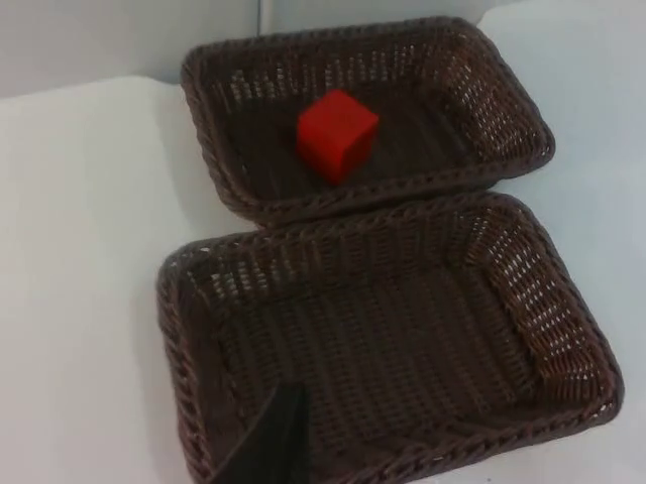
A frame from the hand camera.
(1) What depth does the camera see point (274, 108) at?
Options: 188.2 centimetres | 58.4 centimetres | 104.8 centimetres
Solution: 58.4 centimetres
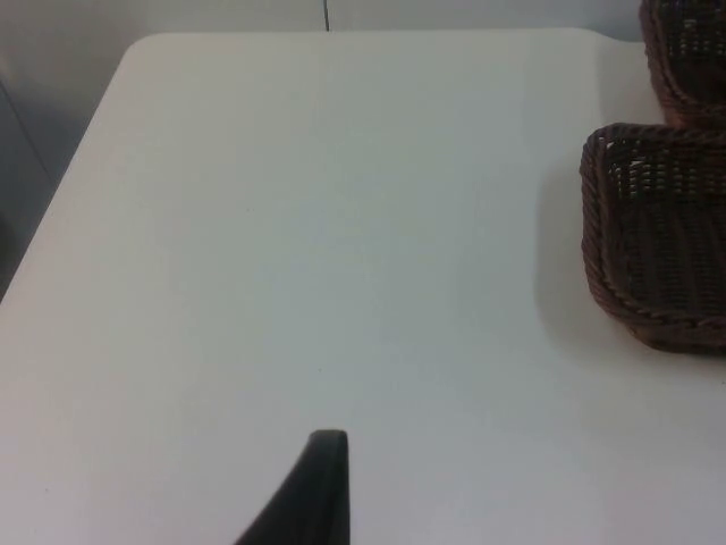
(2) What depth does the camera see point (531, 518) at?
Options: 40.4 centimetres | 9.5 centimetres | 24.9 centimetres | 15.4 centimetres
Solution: 40.4 centimetres
